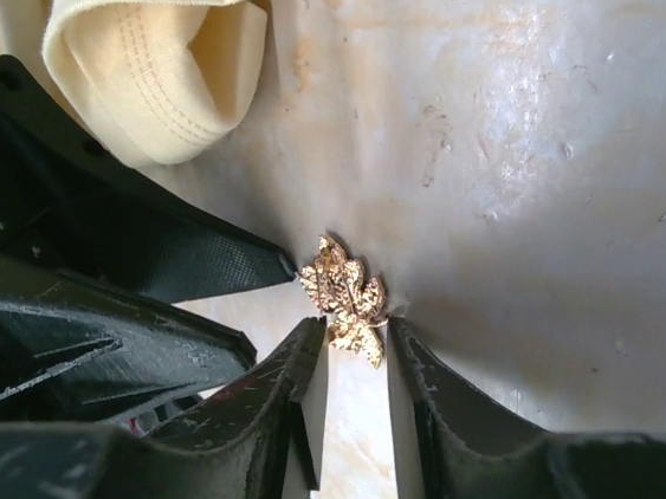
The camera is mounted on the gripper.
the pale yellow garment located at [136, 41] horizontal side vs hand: Left.
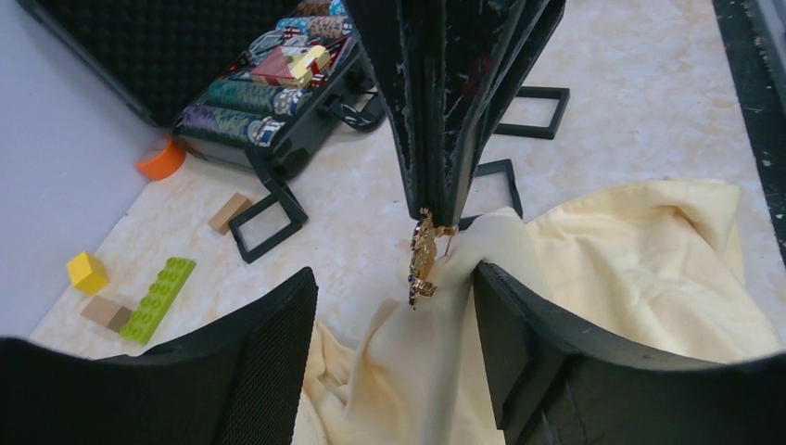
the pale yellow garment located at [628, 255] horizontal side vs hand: Right.
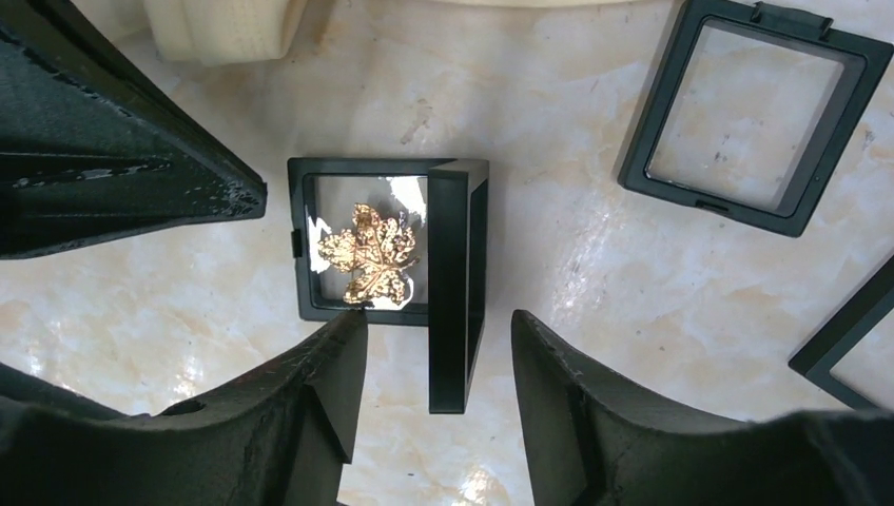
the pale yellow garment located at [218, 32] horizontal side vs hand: Left.
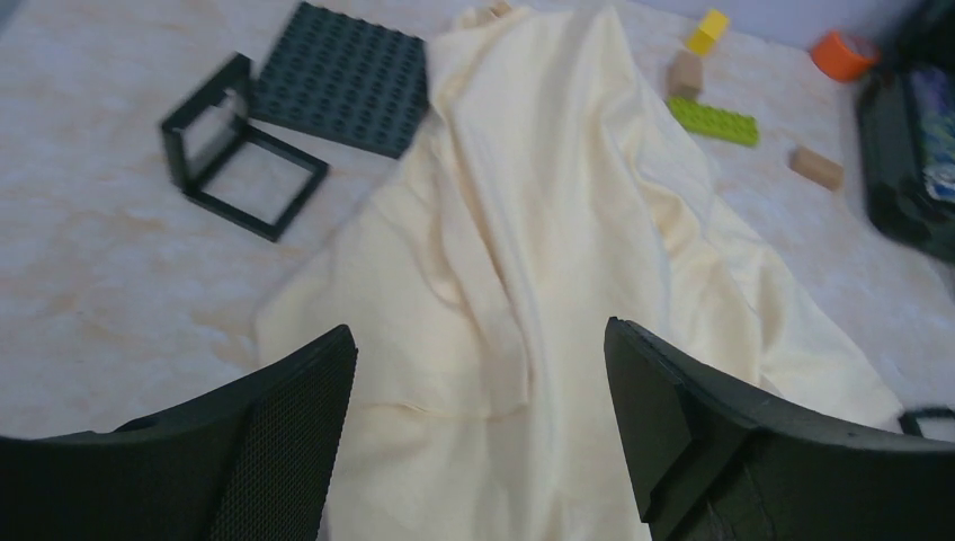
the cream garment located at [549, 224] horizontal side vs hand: Right.
